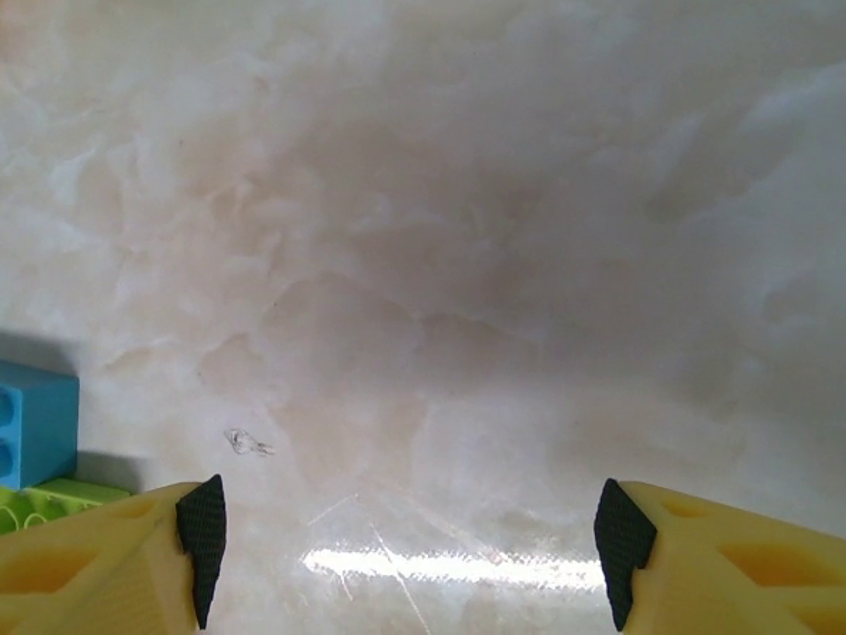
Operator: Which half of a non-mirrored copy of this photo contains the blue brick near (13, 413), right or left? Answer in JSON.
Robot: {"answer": "left"}
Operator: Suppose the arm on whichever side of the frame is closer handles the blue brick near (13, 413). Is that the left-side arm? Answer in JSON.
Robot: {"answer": "yes"}
